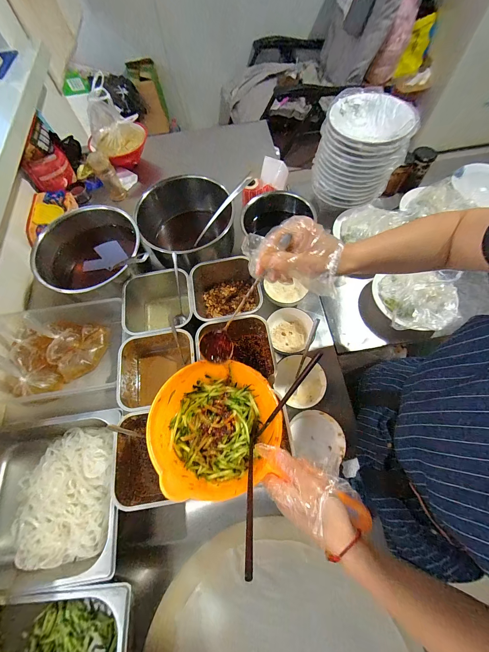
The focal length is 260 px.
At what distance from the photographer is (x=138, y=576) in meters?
0.503

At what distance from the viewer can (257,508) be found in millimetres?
512

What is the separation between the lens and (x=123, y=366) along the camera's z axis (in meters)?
0.550

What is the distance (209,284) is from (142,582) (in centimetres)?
63.9

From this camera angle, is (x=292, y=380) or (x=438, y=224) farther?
(x=292, y=380)

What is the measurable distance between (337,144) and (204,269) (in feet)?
1.443

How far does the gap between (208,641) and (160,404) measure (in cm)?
42.4

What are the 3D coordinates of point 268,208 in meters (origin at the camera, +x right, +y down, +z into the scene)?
(0.068, -0.328, 0.727)

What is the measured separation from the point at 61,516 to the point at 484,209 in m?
0.851

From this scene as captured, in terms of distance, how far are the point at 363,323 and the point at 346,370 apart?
17.1cm

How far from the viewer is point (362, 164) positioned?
2.081 feet

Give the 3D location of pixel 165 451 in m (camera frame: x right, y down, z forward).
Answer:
(-0.113, 0.180, 0.373)

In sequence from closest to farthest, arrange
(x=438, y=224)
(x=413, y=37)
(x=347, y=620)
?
(x=438, y=224) → (x=347, y=620) → (x=413, y=37)

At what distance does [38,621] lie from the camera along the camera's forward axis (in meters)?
0.468

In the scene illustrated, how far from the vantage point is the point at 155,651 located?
43.7 cm

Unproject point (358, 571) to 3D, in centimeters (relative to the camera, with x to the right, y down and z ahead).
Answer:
(11.9, 25.7, 27.2)

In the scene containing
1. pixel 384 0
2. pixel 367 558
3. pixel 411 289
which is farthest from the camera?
pixel 384 0

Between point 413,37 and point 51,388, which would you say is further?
point 413,37

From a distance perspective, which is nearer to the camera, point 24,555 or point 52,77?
point 24,555

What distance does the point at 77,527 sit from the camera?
1.574ft

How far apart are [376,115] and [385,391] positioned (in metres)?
0.673

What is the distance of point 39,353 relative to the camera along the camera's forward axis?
63.8cm

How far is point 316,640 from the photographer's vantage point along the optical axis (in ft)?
1.431
